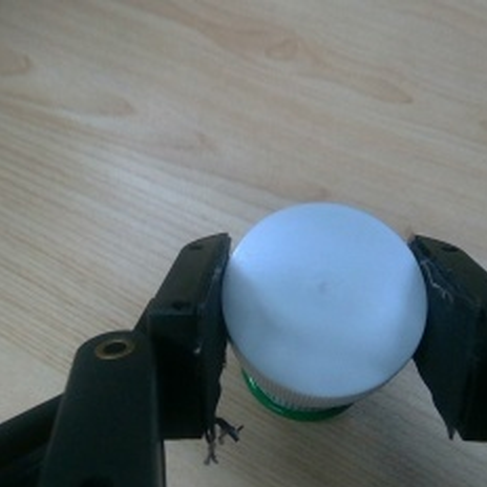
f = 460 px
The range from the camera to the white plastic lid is 8.2 cm.
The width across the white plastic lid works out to 3.8 cm.
